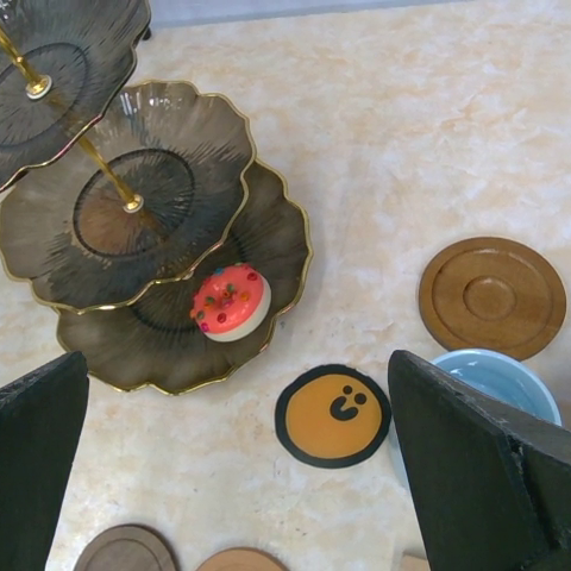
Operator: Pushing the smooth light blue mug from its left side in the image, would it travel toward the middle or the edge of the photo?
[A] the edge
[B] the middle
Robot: A
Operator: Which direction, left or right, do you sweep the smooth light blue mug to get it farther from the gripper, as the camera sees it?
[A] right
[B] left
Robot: A
